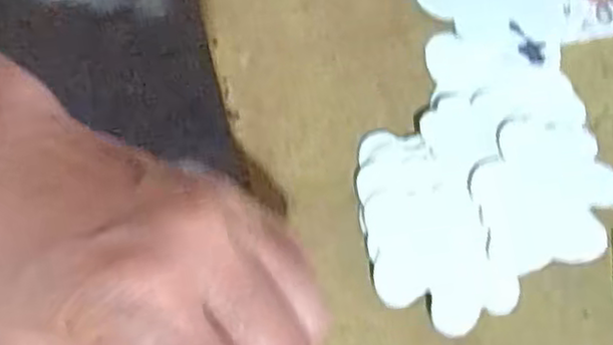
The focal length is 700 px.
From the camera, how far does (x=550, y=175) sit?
281 millimetres

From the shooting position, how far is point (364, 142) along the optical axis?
0.934ft

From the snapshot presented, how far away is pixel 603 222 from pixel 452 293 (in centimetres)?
6.8

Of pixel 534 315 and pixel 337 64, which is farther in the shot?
pixel 337 64

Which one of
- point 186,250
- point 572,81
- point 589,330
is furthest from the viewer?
point 572,81

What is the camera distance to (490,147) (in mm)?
283

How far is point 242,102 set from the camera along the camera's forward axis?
0.957 ft

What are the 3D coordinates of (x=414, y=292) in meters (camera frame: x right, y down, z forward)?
(0.041, 0.046, 0.268)

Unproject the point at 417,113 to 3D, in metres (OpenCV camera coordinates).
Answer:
(0.046, -0.024, 0.289)

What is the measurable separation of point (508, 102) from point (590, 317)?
3.57 inches

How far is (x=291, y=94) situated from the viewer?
0.292 m

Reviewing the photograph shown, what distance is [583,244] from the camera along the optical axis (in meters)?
0.274

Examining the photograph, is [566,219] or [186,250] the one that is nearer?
[186,250]

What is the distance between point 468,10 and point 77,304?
20.8 centimetres

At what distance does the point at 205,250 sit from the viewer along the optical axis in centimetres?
18.2

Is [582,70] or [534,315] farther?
[582,70]

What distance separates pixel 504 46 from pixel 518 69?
0.038 feet

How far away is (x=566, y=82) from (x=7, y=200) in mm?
221

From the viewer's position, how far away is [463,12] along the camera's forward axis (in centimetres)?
30.1

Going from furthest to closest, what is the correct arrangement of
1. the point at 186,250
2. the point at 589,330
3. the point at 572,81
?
the point at 572,81, the point at 589,330, the point at 186,250

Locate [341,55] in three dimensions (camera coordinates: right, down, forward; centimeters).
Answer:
(1.5, -4.9, 29.7)

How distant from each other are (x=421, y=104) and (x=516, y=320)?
0.307 ft

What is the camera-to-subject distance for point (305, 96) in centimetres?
29.1
